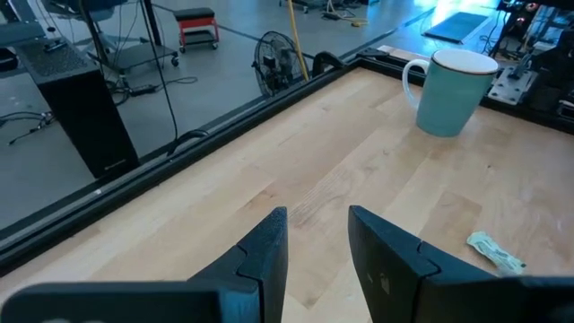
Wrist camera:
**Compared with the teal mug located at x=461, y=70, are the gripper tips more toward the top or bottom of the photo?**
Bottom

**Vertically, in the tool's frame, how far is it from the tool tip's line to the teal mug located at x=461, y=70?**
Up: 4.1 centimeters

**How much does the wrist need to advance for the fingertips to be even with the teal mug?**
Approx. 34.1 centimeters

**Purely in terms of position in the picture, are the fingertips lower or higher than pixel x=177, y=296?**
Higher

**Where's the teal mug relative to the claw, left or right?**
Right

